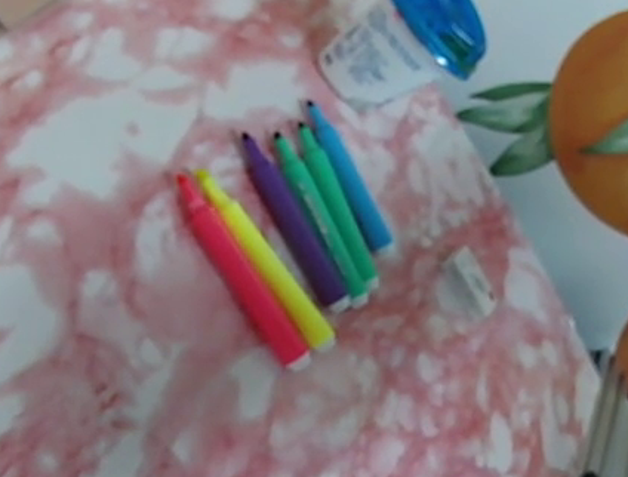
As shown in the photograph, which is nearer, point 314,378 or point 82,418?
point 82,418

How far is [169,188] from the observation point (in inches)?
13.14

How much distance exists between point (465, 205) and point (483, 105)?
0.560 feet

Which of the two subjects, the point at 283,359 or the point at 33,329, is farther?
the point at 283,359

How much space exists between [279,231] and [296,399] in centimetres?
10.2

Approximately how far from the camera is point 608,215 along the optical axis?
0.647 meters

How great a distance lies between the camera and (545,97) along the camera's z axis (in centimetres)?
63.6

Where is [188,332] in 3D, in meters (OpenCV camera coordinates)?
(-0.062, 0.045, 0.306)

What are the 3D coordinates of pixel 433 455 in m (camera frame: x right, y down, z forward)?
(0.078, 0.143, 0.395)

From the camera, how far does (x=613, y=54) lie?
1.896 feet

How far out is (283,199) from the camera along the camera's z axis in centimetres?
37.8

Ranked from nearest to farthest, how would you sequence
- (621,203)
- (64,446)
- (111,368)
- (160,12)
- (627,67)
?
(64,446) < (111,368) < (160,12) < (627,67) < (621,203)

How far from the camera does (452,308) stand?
482mm

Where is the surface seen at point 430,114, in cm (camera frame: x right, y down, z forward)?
(10.8, -12.0, 58.9)

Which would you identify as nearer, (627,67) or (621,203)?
(627,67)

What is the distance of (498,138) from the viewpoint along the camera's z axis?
26.91 inches

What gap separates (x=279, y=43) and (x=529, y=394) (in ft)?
1.177

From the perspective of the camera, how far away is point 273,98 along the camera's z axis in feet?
1.403

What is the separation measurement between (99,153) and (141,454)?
0.494ft

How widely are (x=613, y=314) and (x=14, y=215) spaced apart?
25.73 inches

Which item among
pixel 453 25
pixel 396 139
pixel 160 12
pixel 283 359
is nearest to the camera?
pixel 283 359

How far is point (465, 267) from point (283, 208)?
0.189 meters

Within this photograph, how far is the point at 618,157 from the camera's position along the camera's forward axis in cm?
61.7
